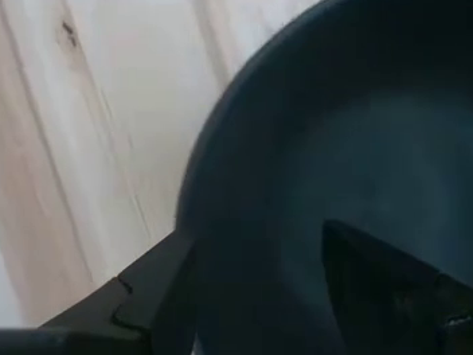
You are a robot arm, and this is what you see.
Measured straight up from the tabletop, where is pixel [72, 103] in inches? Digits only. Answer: 0.0
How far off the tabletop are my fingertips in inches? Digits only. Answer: 3.0
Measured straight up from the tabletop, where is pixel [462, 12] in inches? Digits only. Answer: 2.1
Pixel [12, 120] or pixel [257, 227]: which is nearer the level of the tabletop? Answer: pixel [12, 120]
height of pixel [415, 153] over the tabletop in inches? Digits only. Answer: 0.9
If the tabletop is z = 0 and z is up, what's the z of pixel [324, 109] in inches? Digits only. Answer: 1.1
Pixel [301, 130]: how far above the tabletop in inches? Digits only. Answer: 1.2
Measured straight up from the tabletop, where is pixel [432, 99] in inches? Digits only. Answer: 1.0
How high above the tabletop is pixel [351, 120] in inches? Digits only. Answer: 1.0
